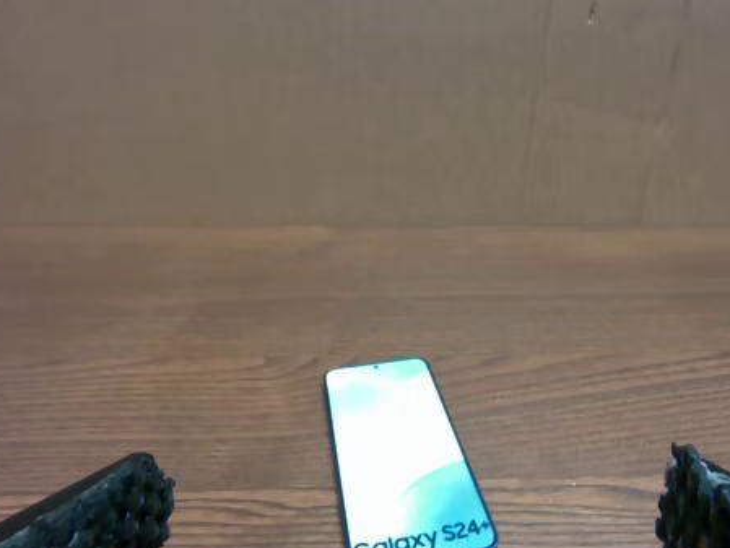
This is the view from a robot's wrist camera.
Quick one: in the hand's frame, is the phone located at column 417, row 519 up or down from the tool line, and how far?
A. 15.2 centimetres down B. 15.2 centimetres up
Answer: A
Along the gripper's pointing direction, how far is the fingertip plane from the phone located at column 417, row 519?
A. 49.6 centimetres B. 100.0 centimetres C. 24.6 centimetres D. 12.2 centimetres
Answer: D
